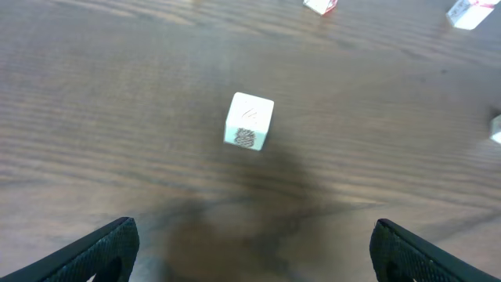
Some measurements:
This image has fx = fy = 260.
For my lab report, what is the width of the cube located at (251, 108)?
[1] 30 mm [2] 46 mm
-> [1] 30 mm
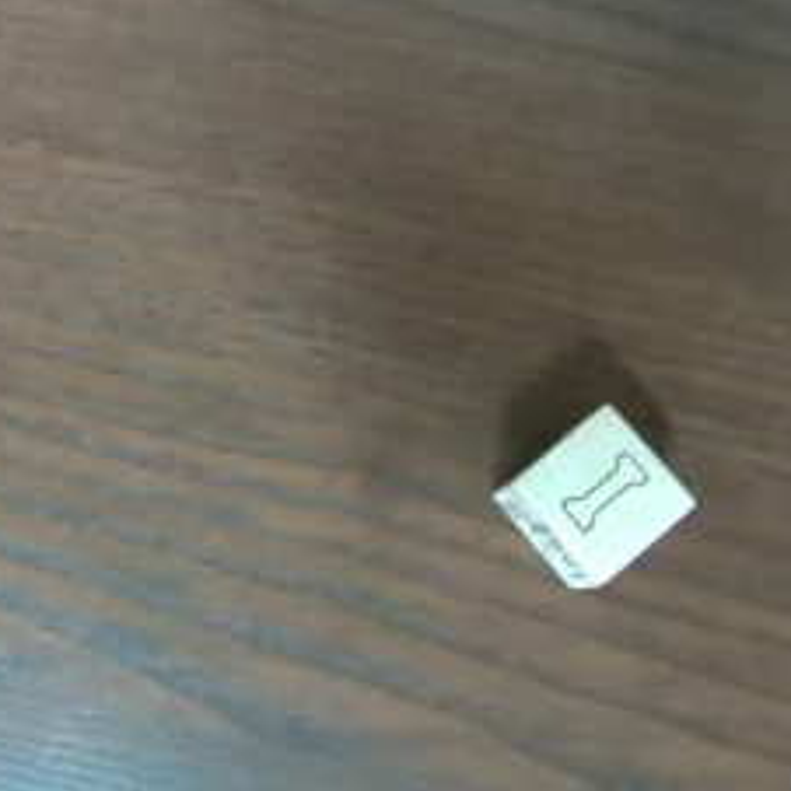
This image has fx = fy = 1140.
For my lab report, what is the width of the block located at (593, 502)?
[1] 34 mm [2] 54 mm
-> [1] 34 mm
